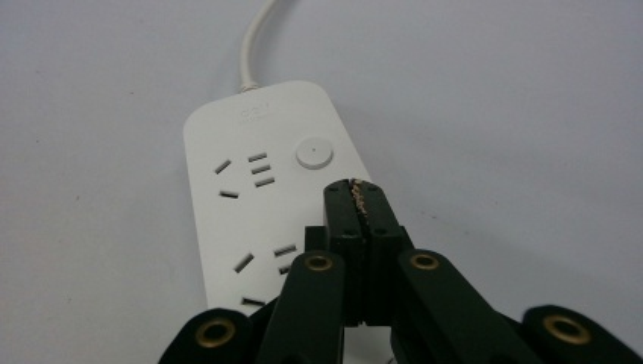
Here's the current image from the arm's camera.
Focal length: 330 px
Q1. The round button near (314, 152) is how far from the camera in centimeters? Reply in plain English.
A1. The depth is 12.8 cm.

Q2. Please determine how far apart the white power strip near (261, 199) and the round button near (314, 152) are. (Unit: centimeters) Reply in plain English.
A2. Looks like 2.7 cm.

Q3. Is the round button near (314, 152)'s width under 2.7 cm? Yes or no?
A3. yes

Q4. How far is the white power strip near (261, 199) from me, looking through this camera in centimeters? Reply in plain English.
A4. It's about 12.1 cm away.

